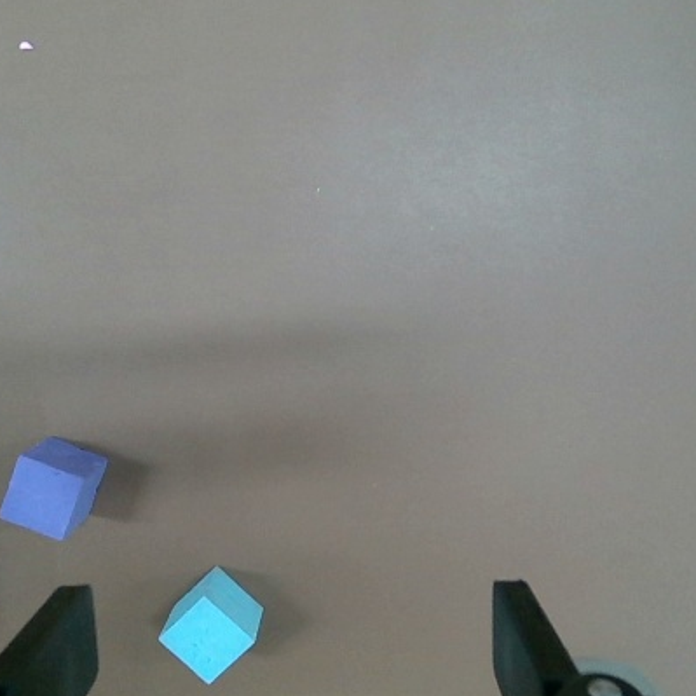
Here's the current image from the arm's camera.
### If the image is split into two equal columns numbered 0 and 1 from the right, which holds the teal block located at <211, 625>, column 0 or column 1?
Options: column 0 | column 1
column 1

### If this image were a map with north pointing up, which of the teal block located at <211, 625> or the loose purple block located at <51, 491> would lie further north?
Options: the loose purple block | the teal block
the loose purple block

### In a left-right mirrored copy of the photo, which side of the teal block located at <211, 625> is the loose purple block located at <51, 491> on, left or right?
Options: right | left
right

